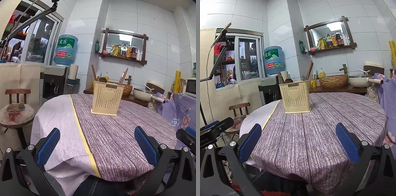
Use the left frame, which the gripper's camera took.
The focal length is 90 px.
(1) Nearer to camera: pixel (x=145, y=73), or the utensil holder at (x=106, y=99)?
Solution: The utensil holder at (x=106, y=99)
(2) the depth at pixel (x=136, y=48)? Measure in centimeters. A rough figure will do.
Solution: 119 centimeters
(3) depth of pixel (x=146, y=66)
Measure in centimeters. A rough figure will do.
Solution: 128 centimeters
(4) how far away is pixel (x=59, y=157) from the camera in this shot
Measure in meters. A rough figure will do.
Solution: 0.17 meters
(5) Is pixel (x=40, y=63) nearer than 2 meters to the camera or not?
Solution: Yep
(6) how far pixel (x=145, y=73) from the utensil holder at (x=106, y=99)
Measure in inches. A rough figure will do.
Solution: 48 inches
